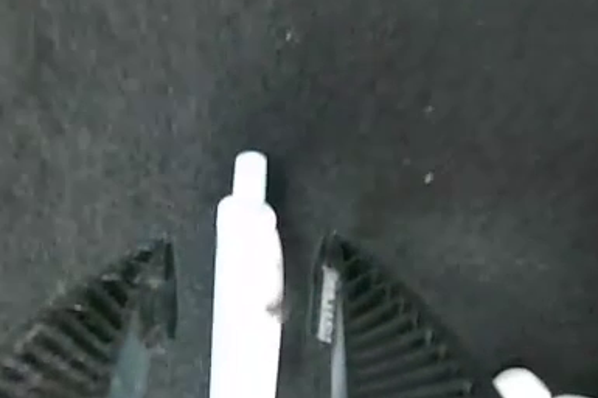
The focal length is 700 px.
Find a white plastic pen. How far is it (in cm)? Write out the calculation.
Position in the image: (247, 316)
Opposite edges: (212, 348), (278, 351)
Size in pixels = √((278 - 212)² + (351 - 348)²) = 66 px
Physical size ≈ 1.2 cm
Distance from the camera = focal length × physical size / size in pixels = 700 × 1.2 / 66 = 12.7 cm
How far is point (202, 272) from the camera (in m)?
0.145
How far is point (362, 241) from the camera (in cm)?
14.1
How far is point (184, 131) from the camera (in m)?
0.133
